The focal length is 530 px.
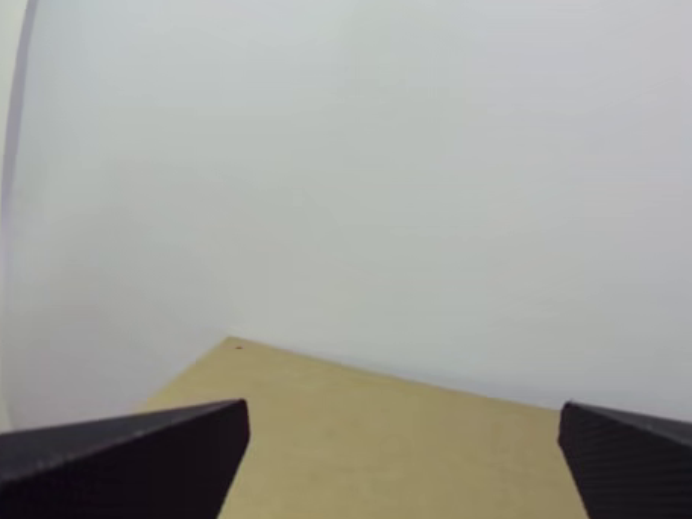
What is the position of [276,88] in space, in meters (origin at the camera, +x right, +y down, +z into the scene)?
(-0.078, -0.186, 0.549)

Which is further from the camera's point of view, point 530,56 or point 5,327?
point 5,327

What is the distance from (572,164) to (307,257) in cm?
29.8

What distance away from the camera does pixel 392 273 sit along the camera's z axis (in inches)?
21.77

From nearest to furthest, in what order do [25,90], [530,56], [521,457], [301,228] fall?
[521,457] < [530,56] < [301,228] < [25,90]

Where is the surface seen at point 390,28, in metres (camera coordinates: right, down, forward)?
(0.042, -0.245, 0.516)

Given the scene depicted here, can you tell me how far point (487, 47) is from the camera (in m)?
0.498

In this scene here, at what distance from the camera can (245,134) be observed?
56.3 centimetres

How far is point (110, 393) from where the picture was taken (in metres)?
0.657

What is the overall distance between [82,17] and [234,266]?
16.15 inches

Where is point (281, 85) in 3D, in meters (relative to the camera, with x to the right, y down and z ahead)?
(-0.073, -0.189, 0.547)

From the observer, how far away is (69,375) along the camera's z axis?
0.669m

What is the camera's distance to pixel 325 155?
548 mm

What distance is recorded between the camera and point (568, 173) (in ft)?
1.641

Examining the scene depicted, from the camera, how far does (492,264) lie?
53.1 centimetres

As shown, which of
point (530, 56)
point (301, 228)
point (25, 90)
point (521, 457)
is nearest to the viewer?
point (521, 457)

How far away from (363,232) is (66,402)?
20.24 inches

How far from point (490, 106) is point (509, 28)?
0.090 metres

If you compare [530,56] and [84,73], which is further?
[84,73]

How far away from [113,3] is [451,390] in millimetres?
641

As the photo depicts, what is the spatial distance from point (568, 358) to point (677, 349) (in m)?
0.134

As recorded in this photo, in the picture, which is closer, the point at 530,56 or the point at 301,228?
the point at 530,56

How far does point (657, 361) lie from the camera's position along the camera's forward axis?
1.669ft
